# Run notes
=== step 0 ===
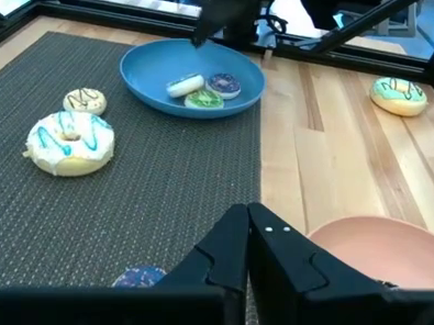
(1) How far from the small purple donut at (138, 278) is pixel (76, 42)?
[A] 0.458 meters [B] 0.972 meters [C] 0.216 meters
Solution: A
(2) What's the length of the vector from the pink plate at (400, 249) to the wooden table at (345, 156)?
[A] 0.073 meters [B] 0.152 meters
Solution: B
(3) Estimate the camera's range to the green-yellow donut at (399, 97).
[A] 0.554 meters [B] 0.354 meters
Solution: A
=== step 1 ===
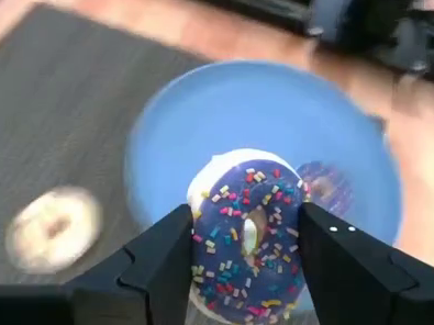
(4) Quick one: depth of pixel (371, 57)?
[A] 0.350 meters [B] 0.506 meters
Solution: A
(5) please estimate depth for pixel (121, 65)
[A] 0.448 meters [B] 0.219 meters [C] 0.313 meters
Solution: C
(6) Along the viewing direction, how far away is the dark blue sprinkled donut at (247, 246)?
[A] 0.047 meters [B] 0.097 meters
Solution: B
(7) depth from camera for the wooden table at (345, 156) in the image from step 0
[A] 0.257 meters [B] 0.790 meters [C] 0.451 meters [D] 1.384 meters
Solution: C
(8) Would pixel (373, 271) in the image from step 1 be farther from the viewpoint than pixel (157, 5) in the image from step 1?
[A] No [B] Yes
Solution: A
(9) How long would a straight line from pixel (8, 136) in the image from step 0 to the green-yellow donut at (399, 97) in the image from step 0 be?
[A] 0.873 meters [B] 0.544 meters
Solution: B
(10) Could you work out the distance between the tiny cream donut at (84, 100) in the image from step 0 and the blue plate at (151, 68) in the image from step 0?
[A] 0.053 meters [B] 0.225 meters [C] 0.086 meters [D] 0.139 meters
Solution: D
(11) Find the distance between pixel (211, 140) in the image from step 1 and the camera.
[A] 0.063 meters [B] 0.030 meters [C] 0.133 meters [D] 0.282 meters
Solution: D
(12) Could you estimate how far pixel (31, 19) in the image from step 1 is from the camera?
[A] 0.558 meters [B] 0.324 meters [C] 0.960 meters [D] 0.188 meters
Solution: B
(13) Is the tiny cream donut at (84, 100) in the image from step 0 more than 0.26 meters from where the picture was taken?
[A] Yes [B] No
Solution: A
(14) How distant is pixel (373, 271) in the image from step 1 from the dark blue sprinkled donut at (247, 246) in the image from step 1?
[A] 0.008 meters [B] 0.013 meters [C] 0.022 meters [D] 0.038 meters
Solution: D
